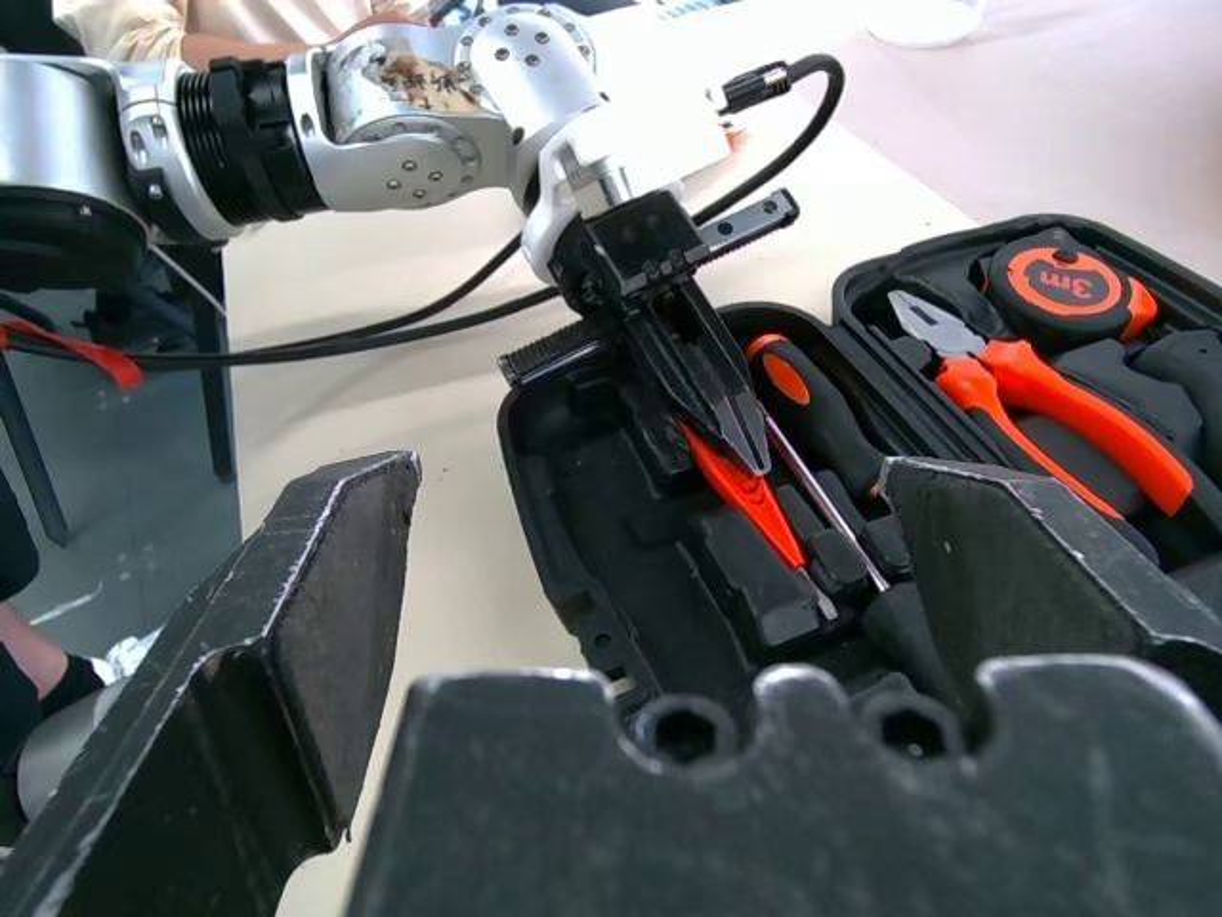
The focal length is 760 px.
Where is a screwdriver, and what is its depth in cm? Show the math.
Location: (808, 405)
Edges: (792, 437), (842, 396)
Size in pixels = √((842 − 792)² + (437 − 396)²) = 65 px
Actual size ≈ 2.5 cm
Distance from the camera = focal length × actual size ÷ size in pixels = 760 × 2.5 ÷ 65 = 29.2 cm
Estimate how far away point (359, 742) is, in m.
0.07
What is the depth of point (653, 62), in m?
0.58
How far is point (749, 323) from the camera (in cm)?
31.7
